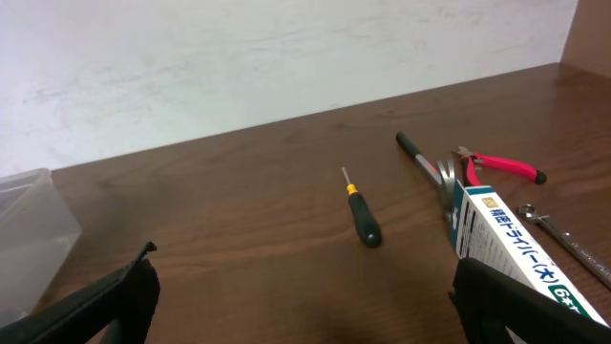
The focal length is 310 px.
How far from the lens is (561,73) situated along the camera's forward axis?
568 mm

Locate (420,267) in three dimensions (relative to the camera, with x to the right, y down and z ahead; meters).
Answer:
(0.108, 0.088, 0.283)

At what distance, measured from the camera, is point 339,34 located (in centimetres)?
54.3

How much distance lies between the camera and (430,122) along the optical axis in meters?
0.50

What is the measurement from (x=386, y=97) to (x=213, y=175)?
0.37 m

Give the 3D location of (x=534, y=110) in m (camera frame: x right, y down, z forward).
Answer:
(0.361, -0.094, 0.478)

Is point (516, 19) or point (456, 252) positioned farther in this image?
point (516, 19)

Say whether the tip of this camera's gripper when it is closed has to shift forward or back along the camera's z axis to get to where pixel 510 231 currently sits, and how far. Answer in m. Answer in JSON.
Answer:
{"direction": "forward", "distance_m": 0.111}

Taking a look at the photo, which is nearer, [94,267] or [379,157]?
[94,267]

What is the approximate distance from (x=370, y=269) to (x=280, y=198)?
0.530 ft

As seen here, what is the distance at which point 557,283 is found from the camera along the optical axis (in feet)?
0.56

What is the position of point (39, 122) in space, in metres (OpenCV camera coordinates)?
(-0.494, -0.090, 0.576)

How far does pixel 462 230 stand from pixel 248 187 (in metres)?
0.28

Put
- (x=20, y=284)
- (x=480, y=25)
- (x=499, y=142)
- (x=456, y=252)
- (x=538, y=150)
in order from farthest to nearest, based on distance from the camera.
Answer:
1. (x=480, y=25)
2. (x=499, y=142)
3. (x=538, y=150)
4. (x=20, y=284)
5. (x=456, y=252)

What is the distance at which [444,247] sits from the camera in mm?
296

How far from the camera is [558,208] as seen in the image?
310mm

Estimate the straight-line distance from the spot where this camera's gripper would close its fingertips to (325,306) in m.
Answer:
0.19

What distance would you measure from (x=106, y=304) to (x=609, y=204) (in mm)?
418

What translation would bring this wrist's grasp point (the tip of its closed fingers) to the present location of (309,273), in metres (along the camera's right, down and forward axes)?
(0.007, 0.065, 0.205)

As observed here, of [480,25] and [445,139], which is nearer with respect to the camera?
[445,139]

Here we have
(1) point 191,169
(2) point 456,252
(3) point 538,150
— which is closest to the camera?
(2) point 456,252

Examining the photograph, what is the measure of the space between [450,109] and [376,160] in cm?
19.4

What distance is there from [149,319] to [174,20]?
0.53 metres

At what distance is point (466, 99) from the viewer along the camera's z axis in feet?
1.80

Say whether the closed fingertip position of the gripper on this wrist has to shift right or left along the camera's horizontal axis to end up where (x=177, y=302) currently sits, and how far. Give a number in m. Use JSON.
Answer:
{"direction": "left", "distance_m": 0.122}

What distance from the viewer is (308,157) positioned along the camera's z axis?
0.48 metres

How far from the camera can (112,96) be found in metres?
0.56
